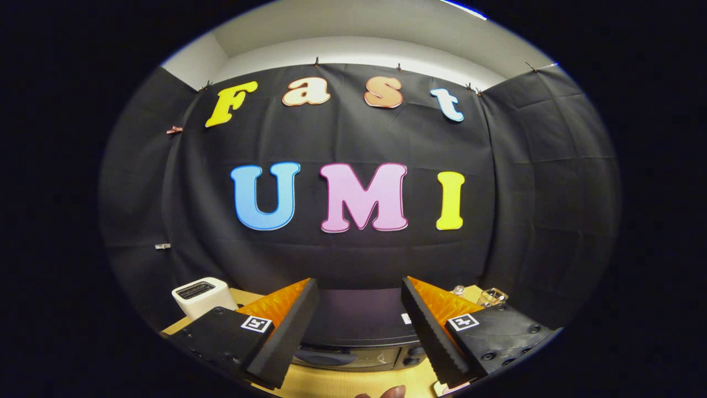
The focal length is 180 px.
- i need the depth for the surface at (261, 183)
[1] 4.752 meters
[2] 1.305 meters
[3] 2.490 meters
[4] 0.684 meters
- 4
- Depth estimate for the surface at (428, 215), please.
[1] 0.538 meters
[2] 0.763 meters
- 2
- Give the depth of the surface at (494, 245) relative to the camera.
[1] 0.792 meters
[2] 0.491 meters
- 1
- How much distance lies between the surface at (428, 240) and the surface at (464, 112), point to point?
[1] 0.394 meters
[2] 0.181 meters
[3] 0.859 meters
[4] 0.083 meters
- 3
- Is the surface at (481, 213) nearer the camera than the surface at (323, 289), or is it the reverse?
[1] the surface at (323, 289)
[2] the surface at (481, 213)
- 1
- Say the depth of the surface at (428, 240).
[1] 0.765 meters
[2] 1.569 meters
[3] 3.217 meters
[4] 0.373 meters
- 1
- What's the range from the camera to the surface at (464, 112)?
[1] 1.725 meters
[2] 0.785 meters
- 2
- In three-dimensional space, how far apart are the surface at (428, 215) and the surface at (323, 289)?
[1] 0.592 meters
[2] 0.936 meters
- 1
